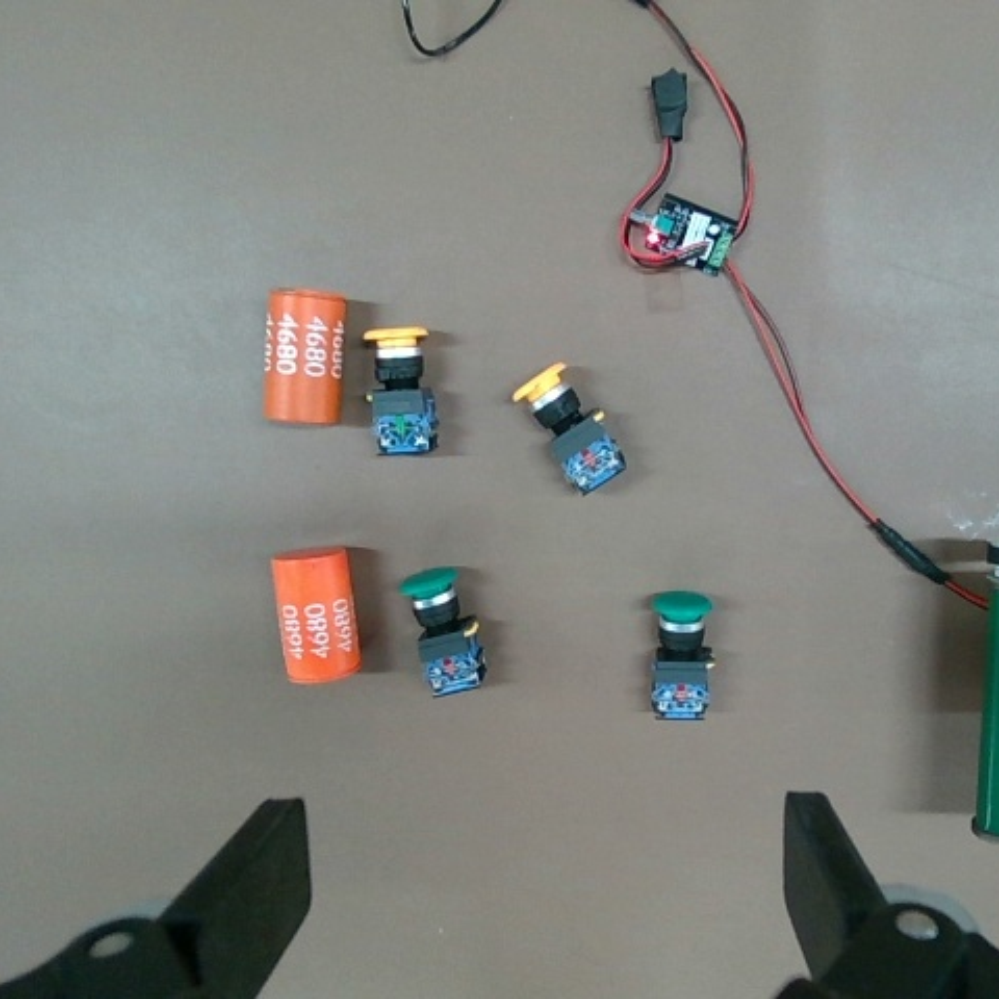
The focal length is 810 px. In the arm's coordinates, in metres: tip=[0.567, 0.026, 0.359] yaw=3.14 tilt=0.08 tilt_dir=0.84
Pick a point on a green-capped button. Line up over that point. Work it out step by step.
Green-capped button: pixel (681, 604)
Going straight down, the gripper lands at: (615, 520)
Gap right in the picture ≈ 0.041 m
Gap up in the picture ≈ -0.051 m
Picture right, in the arm's axes = (cos(yaw), sin(yaw)) = (cos(3.14), sin(3.14)) = (-1.000, 0.002)
Picture up, in the arm's axes = (-sin(yaw), cos(yaw)) = (-0.002, -1.000)
Move = gap right * picture right + gap up * picture up = 0.041 * (-1.000, 0.002) + (-0.051) * (-0.002, -1.000) = (-0.041, 0.051) m
New position = tip + move = (0.567, 0.026) + (-0.041, 0.051) = (0.526, 0.077) m
Length of the move = sqrt((-0.041)^2 + 0.051^2) = 0.065 m
Lined up to begin with (within 0.02 m)? 0.065 >= 0.02, so no
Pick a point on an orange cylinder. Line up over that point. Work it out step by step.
Orange cylinder: pixel (306, 321)
Going straight down, the gripper lands at: (615, 520)
Gap right in the picture ≈ -0.183 m
Gap up in the picture ≈ 0.130 m
Picture right, in the arm's axes = (cos(yaw), sin(yaw)) = (cos(3.14), sin(3.14)) = (-1.000, 0.002)
Picture up, in the arm's axes = (-sin(yaw), cos(yaw)) = (-0.002, -1.000)
Move = gap right * picture right + gap up * picture up = -0.183 * (-1.000, 0.002) + 0.130 * (-0.002, -1.000) = (0.183, -0.130) m
New position = tip + move = (0.567, 0.026) + (0.183, -0.130) = (0.750, -0.104) m
Length of the move = sqrt(0.183^2 + (-0.130)^2) = 0.224 m
Lined up to begin with (within 0.02 m)? 0.224 >= 0.02, so no
